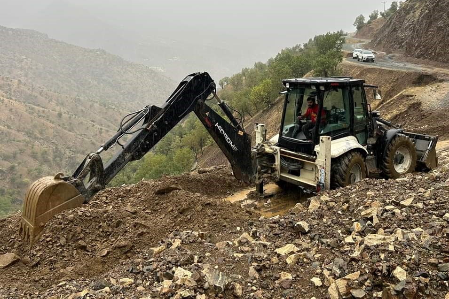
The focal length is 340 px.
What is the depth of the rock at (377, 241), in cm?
358.5
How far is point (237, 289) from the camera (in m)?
3.131
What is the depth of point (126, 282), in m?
3.438
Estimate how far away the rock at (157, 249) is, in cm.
399.6
